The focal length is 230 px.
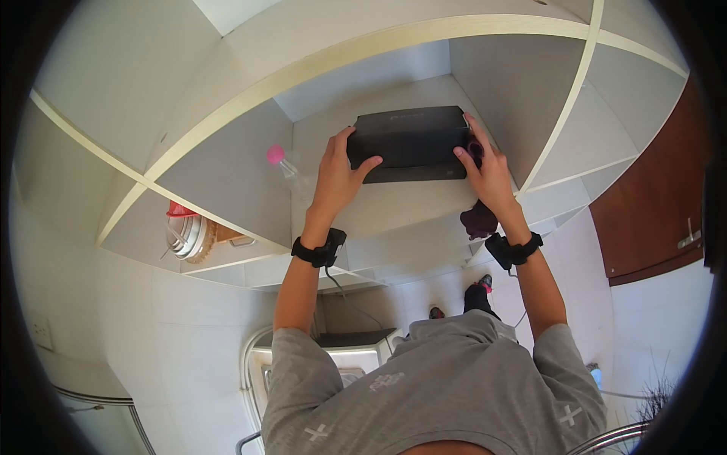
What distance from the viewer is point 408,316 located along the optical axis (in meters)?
1.390

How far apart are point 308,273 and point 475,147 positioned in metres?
0.325

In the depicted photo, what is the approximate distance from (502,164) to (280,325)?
1.474 ft

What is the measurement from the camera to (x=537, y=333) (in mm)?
299

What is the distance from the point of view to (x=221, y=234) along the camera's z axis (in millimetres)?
532

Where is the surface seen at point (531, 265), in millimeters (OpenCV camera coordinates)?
(266, 82, 299)

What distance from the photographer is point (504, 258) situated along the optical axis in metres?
0.361

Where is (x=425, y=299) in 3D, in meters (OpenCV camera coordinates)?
(0.387, 0.549, 1.415)

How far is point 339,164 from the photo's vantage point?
1.149ft

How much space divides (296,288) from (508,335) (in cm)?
53.1

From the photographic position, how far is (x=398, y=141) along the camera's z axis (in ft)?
1.203

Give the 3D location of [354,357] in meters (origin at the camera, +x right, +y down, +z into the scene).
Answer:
(-0.038, 0.482, 0.684)

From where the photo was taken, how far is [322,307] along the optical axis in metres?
1.491

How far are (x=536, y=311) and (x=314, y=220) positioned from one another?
407mm

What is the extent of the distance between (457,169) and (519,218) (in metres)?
0.140

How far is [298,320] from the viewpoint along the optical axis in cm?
36.0

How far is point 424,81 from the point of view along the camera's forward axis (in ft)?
1.702
